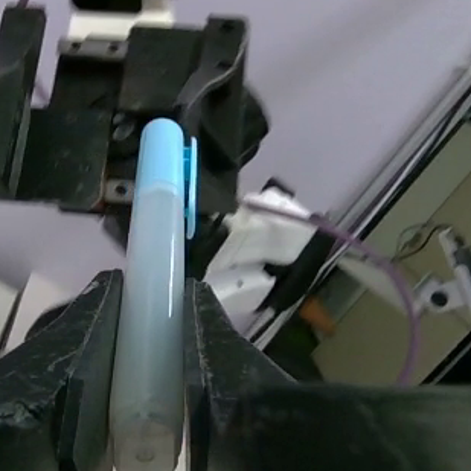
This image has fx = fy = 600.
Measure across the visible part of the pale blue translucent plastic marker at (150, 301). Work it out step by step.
Real span ≈ 1.3 cm
Opposite edges: (122, 301), (182, 301)
Span in pixels = 182 − 122 = 60 px
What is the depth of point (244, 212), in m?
0.505
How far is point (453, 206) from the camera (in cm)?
426.8
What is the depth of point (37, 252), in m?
0.787
